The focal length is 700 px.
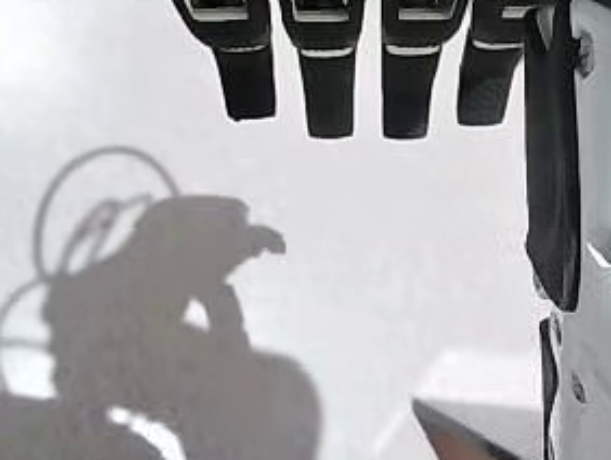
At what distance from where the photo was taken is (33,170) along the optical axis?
1.852ft

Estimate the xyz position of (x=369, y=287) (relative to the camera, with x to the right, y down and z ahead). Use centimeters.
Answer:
(5.5, 4.9, 59.6)

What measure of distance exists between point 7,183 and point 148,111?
0.390 feet

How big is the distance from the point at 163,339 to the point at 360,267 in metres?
0.168

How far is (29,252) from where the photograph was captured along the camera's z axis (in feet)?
1.809

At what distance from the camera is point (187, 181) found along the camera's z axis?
585 millimetres

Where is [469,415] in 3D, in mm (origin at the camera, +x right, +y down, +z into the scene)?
(136, 154, 583)

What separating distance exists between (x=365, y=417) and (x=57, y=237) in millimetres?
277

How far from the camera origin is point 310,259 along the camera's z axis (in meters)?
0.592

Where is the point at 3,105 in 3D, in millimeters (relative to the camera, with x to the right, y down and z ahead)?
(-235, -99, 570)

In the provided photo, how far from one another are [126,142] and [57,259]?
106 millimetres

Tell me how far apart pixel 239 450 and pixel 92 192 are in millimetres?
229

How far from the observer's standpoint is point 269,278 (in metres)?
0.581

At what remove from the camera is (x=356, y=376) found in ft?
1.893

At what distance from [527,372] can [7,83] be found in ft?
1.614

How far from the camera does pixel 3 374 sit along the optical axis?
53.2 centimetres

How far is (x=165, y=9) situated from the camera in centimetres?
61.4

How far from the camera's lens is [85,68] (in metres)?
0.589
